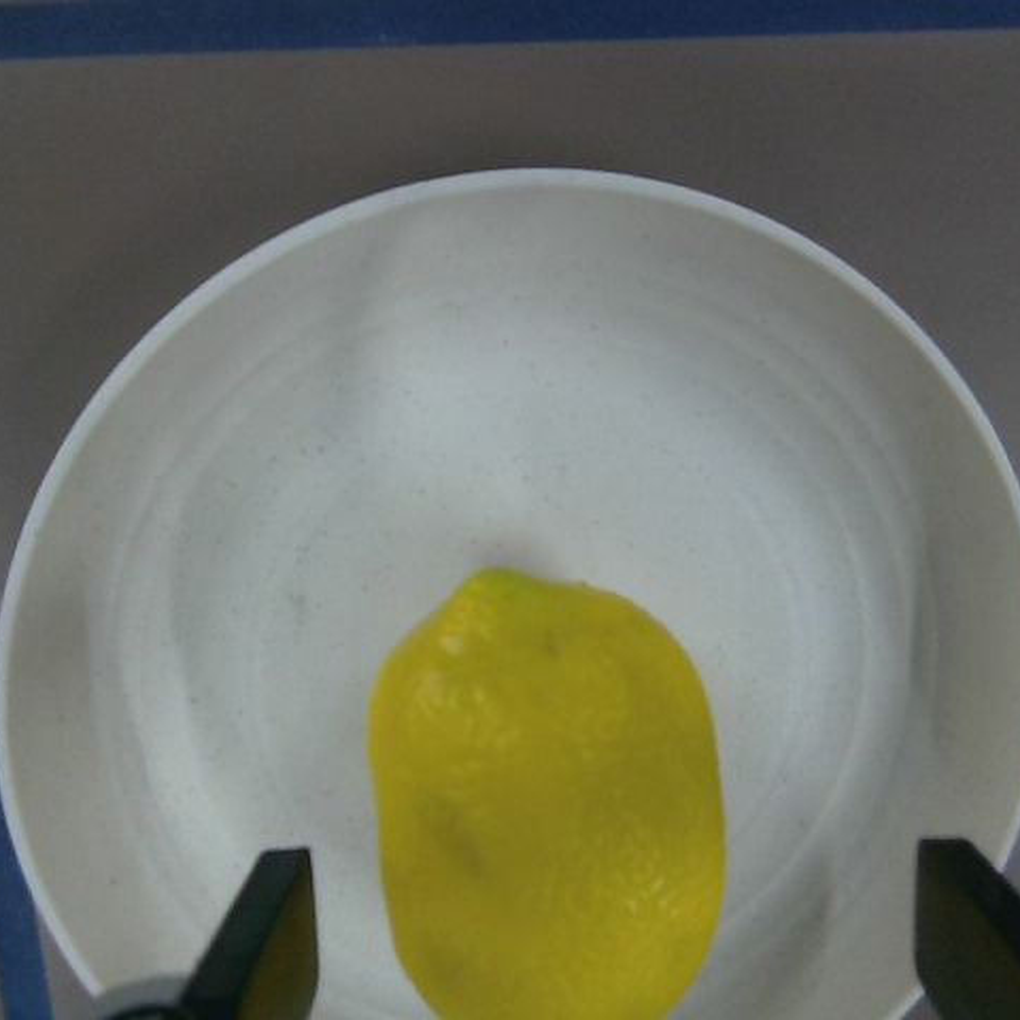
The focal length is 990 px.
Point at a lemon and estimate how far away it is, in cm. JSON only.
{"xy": [547, 770], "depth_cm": 14.6}
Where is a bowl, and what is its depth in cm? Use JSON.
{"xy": [608, 381], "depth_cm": 19.7}
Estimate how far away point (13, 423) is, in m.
0.190
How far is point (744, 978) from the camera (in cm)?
21.7
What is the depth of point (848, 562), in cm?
20.7
